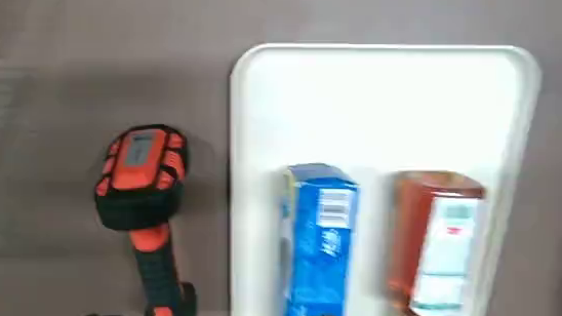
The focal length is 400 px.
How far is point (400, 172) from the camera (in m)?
0.379
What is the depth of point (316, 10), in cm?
33.6
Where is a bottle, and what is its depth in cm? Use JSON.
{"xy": [433, 259], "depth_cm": 34.1}
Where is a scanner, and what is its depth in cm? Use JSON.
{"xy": [146, 220], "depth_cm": 30.1}
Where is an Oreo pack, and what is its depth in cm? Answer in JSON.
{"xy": [317, 248], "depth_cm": 34.5}
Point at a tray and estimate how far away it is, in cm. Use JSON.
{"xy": [368, 104], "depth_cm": 35.9}
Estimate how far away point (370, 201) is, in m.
0.389
